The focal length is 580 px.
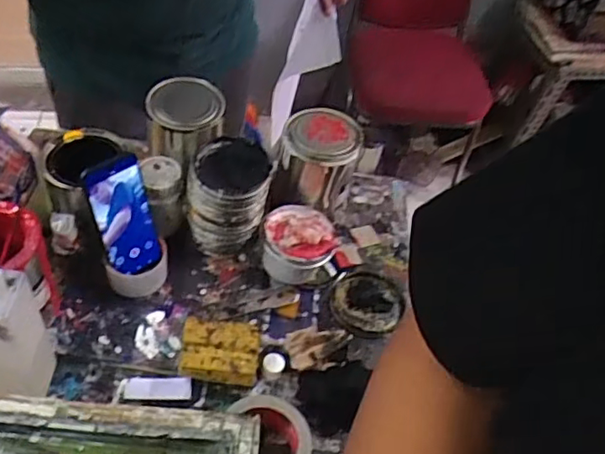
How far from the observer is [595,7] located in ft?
6.201

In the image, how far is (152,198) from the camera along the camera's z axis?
756mm

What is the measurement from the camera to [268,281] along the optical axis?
2.678 ft

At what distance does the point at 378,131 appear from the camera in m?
2.112

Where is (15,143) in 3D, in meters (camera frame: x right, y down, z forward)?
(-0.369, -0.107, 0.710)

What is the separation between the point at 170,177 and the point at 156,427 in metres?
0.328

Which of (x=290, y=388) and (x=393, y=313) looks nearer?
(x=290, y=388)

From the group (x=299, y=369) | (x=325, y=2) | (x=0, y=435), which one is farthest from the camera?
(x=325, y=2)

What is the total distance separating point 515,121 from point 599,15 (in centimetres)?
59.3

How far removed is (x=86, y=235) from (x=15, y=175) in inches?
4.45

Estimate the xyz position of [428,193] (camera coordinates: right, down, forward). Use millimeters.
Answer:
(431, -112, 2167)

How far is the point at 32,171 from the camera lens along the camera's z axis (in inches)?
28.32

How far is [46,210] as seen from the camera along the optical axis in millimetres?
777

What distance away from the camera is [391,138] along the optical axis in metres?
2.184

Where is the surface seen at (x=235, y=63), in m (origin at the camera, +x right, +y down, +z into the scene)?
(-0.137, -0.320, 1.161)

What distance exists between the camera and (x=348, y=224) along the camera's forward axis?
92.9 centimetres

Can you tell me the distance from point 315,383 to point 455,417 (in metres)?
0.373

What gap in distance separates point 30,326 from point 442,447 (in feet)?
1.370

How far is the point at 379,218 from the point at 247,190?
0.295m

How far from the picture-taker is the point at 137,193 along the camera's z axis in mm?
710

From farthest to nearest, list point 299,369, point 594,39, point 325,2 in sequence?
point 594,39 → point 325,2 → point 299,369

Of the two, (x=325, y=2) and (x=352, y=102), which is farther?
(x=352, y=102)

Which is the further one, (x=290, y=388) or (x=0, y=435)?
(x=290, y=388)
